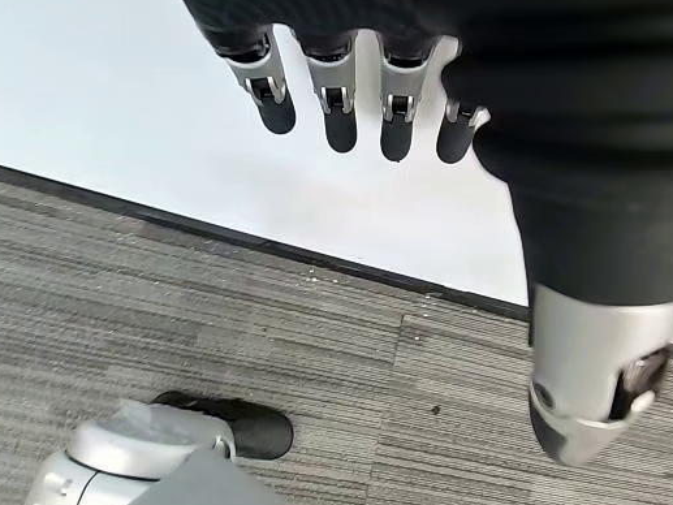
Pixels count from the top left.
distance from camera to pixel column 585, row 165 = 2.1 inches
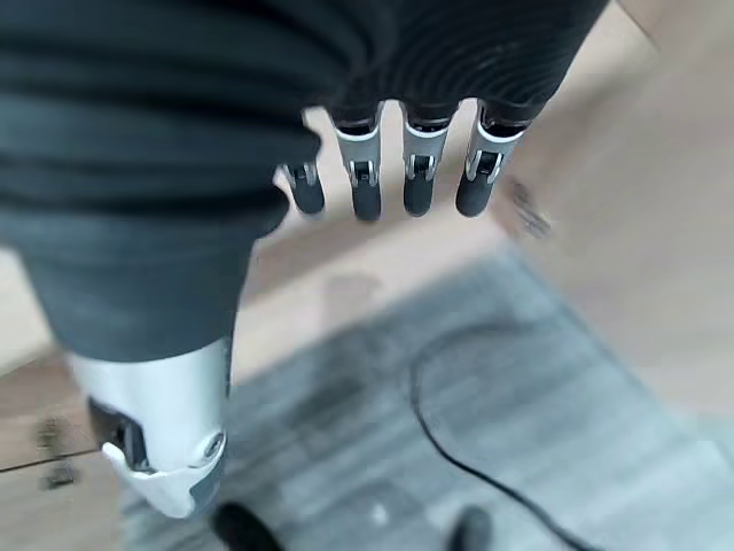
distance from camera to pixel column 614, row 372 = 26.2 inches
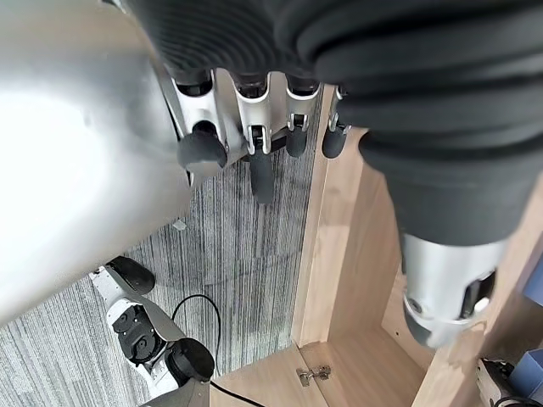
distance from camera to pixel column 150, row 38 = 2.8 inches
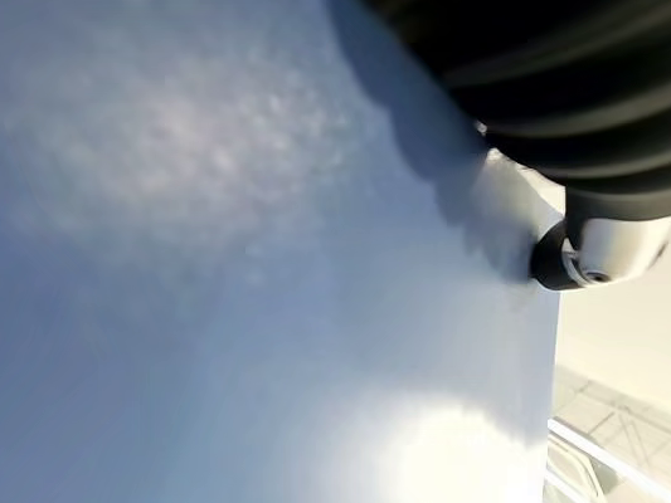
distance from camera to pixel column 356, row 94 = 2.8 inches
